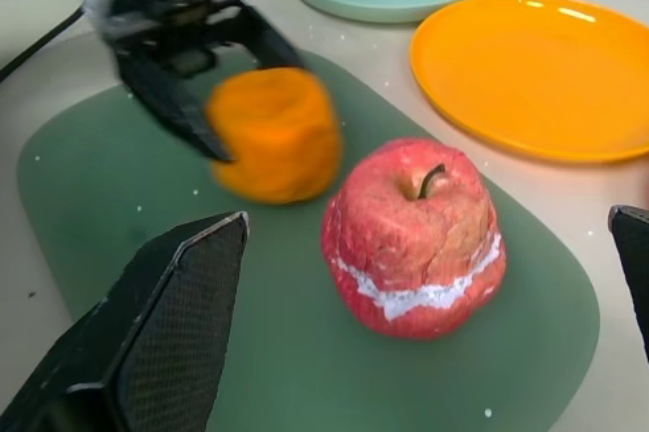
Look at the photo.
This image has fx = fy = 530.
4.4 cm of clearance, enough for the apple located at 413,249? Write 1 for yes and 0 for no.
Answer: 0
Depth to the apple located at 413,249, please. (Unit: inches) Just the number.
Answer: 7.4
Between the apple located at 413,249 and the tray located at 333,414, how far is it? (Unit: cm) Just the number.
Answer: 7.7
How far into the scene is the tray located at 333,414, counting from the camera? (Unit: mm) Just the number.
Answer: 206
